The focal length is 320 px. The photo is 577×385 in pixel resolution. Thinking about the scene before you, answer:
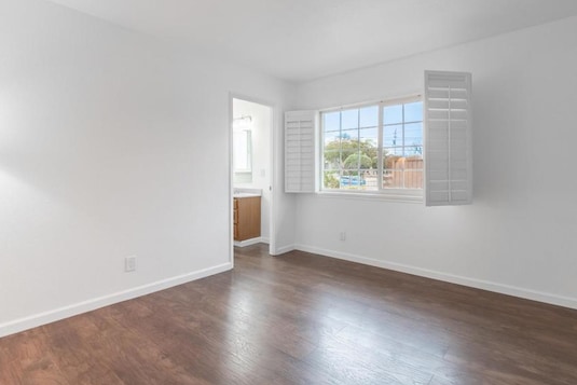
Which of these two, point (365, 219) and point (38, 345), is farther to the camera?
point (365, 219)

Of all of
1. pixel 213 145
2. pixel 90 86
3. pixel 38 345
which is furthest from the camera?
pixel 213 145

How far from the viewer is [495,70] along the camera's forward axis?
9.75 ft

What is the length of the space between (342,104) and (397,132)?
0.84 meters

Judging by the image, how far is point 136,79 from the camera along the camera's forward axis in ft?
9.55

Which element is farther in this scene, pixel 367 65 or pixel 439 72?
pixel 367 65

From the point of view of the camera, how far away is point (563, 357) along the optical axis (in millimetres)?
2017

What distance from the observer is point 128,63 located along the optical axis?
2.85 metres

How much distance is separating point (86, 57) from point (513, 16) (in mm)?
3580

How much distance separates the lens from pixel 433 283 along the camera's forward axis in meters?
3.35

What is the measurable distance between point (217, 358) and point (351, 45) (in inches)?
117

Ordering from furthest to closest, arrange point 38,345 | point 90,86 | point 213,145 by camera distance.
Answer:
point 213,145, point 90,86, point 38,345

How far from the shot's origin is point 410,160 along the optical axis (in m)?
3.63

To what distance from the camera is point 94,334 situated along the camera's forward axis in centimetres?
233

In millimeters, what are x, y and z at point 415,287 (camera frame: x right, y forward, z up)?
(1281, 3230, -946)

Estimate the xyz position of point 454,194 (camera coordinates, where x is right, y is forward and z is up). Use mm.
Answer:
(1590, 3025, -15)

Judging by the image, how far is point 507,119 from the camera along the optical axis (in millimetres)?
2943

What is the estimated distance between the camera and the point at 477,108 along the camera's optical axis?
3.10 metres

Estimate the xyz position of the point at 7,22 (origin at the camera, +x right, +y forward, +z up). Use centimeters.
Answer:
(-199, 223, 121)

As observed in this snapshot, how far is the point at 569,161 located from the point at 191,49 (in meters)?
3.66

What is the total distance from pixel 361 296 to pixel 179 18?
2.94 metres

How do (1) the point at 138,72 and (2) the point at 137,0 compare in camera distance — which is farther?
(1) the point at 138,72

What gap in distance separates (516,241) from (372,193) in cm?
152
